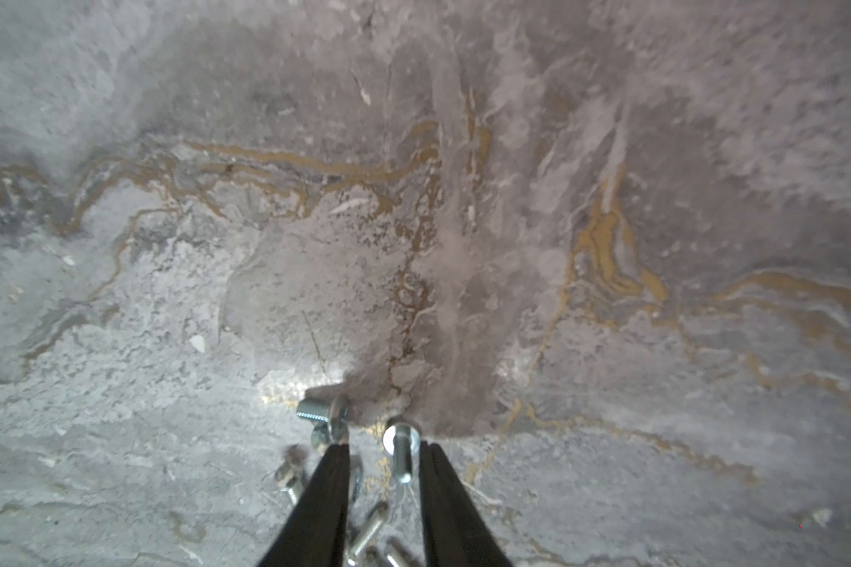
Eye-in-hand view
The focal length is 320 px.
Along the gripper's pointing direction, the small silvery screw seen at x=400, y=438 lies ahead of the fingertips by 1 cm.
